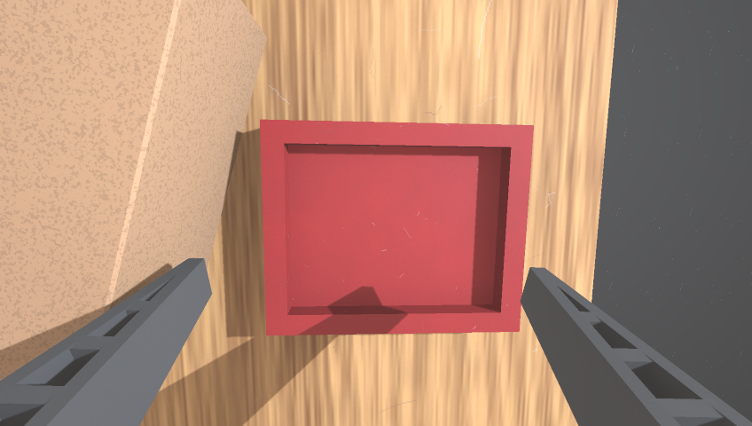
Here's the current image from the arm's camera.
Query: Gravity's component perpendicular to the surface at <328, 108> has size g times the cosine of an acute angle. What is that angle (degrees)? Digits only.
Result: 0
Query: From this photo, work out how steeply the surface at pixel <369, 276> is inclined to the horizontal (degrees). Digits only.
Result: 0
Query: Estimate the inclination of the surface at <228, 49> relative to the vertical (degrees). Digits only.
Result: 0
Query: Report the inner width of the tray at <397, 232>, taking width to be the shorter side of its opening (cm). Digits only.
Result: 6.3
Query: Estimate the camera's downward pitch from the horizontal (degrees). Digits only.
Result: 82
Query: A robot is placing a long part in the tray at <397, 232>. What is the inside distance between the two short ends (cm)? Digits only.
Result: 8.1
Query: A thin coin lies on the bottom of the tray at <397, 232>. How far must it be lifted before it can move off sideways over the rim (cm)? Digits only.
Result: 0.8
